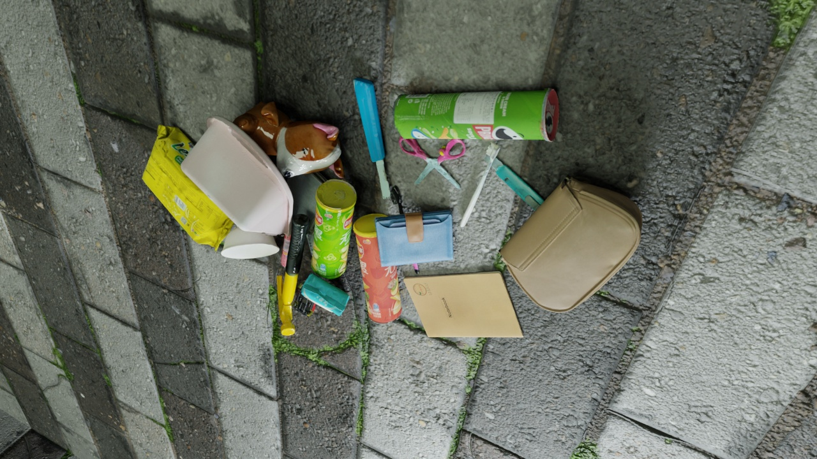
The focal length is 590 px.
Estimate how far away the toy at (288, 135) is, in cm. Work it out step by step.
Edge pixels: (233, 121), (342, 164)
Real size ~ 20.3 cm
Apparent size = sqrt((342 - 233)**2 + (164 - 121)**2) = 117 px
Depth = focal length * real size / apparent size = 590 * 20.3 / 117 = 102.4 cm
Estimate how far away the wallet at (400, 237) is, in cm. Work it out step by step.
Edge pixels: (377, 242), (453, 235)
Real size ~ 13.1 cm
Apparent size = sqrt((453 - 377)**2 + (242 - 235)**2) = 76 px
Depth = focal length * real size / apparent size = 590 * 13.1 / 76 = 101.7 cm
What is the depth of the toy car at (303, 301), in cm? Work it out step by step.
Edge pixels: (295, 293), (312, 313)
Real size ~ 5.9 cm
Apparent size = sqrt((312 - 295)**2 + (313 - 293)**2) = 26 px
Depth = focal length * real size / apparent size = 590 * 5.9 / 26 = 133.9 cm
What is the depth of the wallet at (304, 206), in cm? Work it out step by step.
Edge pixels: (299, 175), (311, 233)
Real size ~ 11.2 cm
Apparent size = sqrt((311 - 299)**2 + (233 - 175)**2) = 59 px
Depth = focal length * real size / apparent size = 590 * 11.2 / 59 = 112.0 cm
